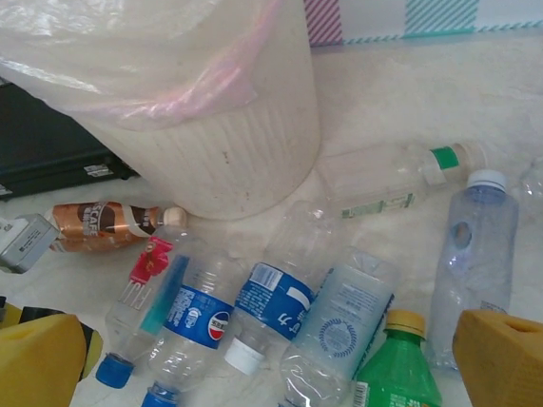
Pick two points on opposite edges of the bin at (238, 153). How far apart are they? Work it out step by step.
Real span ≈ 24.9 cm
Opposite edges: (28, 91), (315, 91)
Span in the image = 315 − 28 = 287 px
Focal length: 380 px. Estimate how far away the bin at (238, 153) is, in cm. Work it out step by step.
Depth = focal length × real span / span in the image = 380 × 24.9 / 287 = 33.0 cm
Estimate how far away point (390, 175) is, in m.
0.361
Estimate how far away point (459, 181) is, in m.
0.363
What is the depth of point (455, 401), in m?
0.296
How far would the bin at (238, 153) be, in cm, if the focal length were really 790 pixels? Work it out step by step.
Depth = focal length × real span / span in the image = 790 × 24.9 / 287 = 68.5 cm
